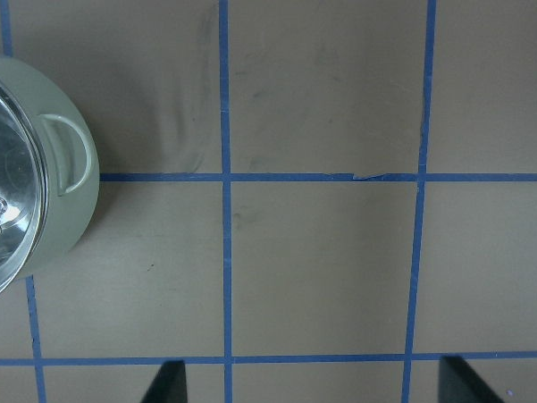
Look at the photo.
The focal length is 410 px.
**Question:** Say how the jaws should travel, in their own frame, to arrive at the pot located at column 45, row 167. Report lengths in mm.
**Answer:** 211 millimeters left, then 80 millimeters up, then 200 millimeters forward

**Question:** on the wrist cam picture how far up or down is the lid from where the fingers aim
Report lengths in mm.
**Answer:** 92 millimeters up

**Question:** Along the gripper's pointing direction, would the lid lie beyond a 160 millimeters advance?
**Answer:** yes

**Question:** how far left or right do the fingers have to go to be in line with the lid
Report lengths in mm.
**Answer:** 294 millimeters left

